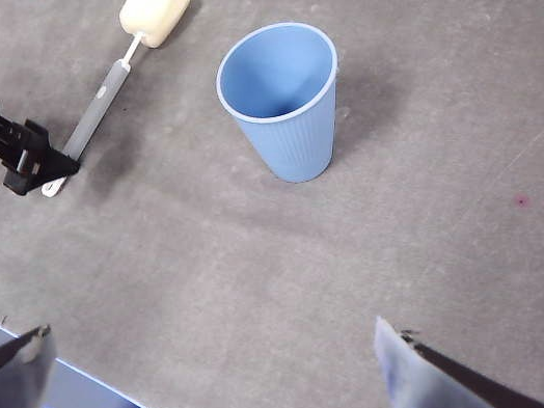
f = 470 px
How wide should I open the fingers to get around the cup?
0.077 m
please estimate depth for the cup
0.368 m
